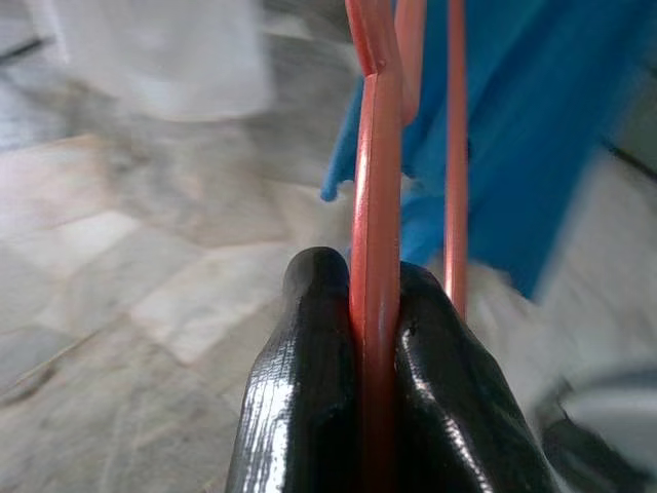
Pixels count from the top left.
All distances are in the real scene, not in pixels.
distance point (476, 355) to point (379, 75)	2.3 inches
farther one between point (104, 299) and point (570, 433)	Point (104, 299)
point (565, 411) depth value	13.9 inches
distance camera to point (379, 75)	3.4 inches
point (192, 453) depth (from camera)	24.8 inches
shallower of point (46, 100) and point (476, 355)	Point (476, 355)
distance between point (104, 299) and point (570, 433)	28.9 inches
